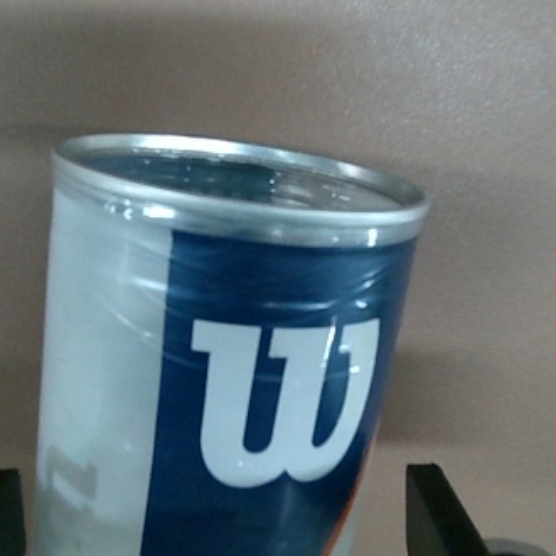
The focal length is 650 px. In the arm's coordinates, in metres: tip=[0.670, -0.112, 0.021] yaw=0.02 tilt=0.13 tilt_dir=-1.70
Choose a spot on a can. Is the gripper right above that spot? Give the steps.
Can: at (229, 275)
Spot straight below the gripper: (215, 477)
Gap right in the picture: about 0.007 m
Gap up in the picture: about 0.069 m
Picture right, in the arm's axes = (cos(yaw), sin(yaw)) = (cos(0.02), sin(0.02)) = (1.000, 0.020)
Picture up, in the arm's axes = (-sin(yaw), cos(yaw)) = (-0.020, 1.000)
Move = gap right * picture right + gap up * picture up = 0.007 * (1.000, 0.020) + 0.069 * (-0.020, 1.000) = (0.006, 0.069) m
New position = tip + move = (0.670, -0.112) + (0.006, 0.069) = (0.676, -0.043) m
Length of the move = sqrt(0.006^2 + 0.069^2) = 0.069 m
Lined up (within 0.02 m)? 0.069 >= 0.02, so no
